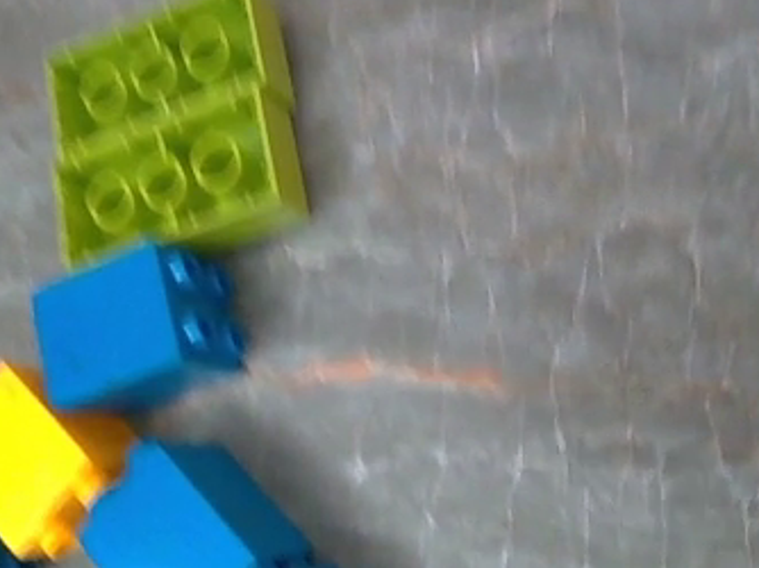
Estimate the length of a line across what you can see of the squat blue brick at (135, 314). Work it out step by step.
Actual span ≈ 4.1 cm
Edges: (123, 253), (153, 404)
Span in the image = √((153 - 123)² + (404 - 253)²) = 154 px
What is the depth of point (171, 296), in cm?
21.3
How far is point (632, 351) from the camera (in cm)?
20.3
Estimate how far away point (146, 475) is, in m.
0.21
